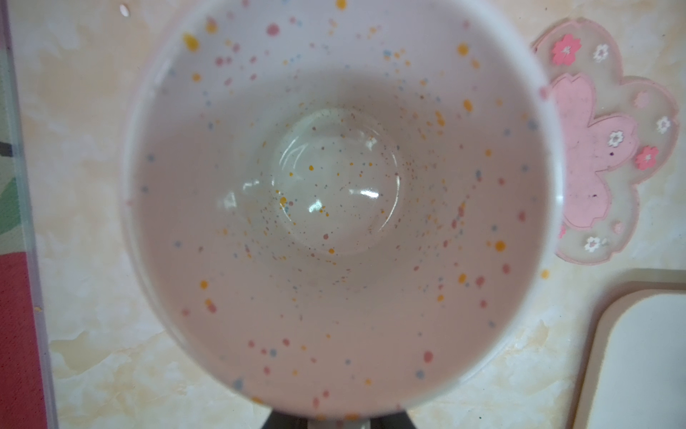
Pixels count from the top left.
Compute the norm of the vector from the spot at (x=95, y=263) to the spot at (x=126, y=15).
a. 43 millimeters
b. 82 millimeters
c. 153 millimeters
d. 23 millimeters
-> c.
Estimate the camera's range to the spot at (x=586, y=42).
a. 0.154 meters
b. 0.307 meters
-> a.
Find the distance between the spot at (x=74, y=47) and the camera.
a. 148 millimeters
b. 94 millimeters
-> a.
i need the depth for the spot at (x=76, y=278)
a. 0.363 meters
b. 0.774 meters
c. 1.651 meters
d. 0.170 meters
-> d.
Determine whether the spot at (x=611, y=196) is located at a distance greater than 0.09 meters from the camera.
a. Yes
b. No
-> a.
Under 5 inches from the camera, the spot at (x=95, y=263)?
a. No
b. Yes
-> a.
